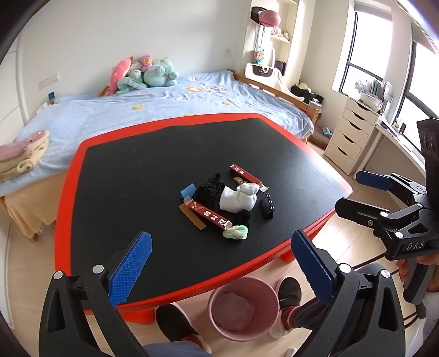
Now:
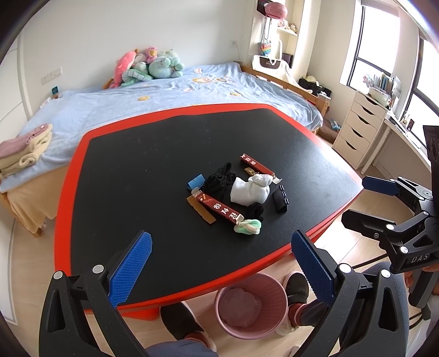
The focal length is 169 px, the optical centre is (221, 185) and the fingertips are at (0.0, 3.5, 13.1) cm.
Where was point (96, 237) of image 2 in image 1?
[94, 241]
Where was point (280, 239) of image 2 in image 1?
[267, 243]
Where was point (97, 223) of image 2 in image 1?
[96, 228]
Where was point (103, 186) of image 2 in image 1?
[101, 193]
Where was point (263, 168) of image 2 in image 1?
[251, 177]
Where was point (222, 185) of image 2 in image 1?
[211, 194]
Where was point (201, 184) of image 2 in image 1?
[192, 193]
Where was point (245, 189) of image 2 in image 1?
[233, 197]
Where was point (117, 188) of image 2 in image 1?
[114, 195]
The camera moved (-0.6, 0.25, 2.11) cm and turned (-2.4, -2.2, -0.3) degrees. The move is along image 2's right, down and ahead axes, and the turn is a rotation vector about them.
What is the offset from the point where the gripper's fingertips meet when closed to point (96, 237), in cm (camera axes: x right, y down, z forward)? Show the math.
Match in image 1: (94, 241)
Lens distortion: too large to triangulate
Estimated depth ~ 20.0 cm
Right of the camera ~ -19.4 cm
Down from the camera ~ 8.0 cm
Offset = (right, down, depth) - fingertips = (-19.4, 8.0, 20.0) - (0.0, 3.5, 13.1) = (-19.4, 4.5, 6.9) cm
If I closed now, would that point be between the fingertips? no
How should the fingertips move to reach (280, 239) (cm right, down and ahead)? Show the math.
Match in image 1: (267, 243)
Lens distortion: small
Corrected for the turn = (267, 243) rotated by (2.4, 2.2, 0.3) degrees = (273, 236)
Shift in x = 273 - 280 = -7 px, too small to triangulate
Estimated depth ~ 23.5 cm
Right of the camera ~ 8.9 cm
Down from the camera ~ 8.0 cm
Offset = (right, down, depth) - fingertips = (8.9, 8.0, 23.5) - (0.0, 3.5, 13.1) = (8.9, 4.5, 10.4) cm
If I closed now, would that point be between the fingertips? no
